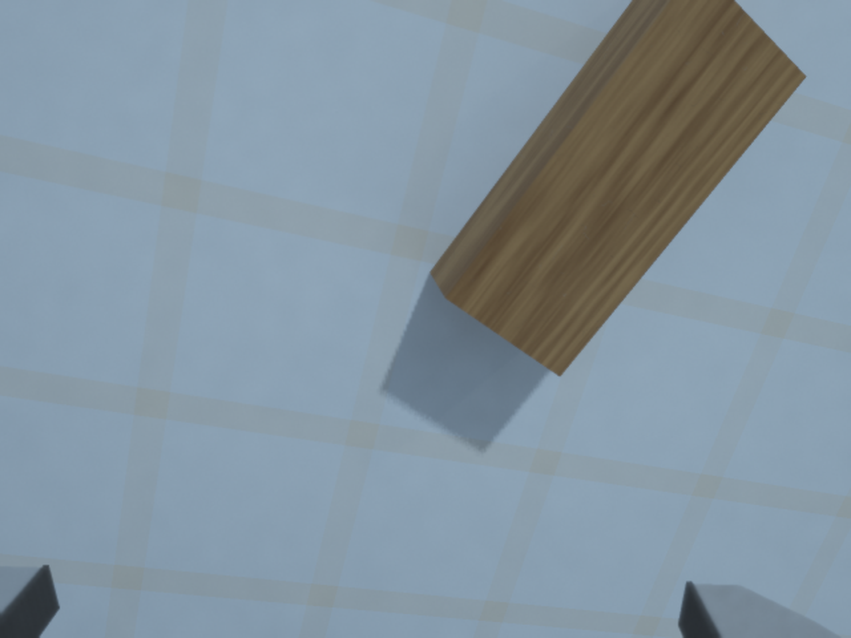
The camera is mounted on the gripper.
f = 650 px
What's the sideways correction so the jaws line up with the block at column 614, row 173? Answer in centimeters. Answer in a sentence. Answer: The lateral move that lines the hand up with the block at column 614, row 173 is 4.9cm to the right.
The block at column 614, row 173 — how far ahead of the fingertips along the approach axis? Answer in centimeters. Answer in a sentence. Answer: The approach depth from the fingertips to the block at column 614, row 173 is about 7.5cm.
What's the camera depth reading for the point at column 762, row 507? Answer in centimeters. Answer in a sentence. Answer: The estimated depth of the point at column 762, row 507 from the camera is 21.2cm.
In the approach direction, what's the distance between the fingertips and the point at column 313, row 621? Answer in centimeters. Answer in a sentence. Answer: The point at column 313, row 621 lies ahead of the gripper tips, along the gripper axis, by 8.0cm.
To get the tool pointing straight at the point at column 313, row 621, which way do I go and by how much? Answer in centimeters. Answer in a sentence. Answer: Depth aside, aligning with the point at column 313, row 621 needs a move of 2.8cm to the left and 8.9cm down.
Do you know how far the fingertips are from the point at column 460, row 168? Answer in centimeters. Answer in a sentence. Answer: The point at column 460, row 168 lies roughly 10.5cm from the fingertips.
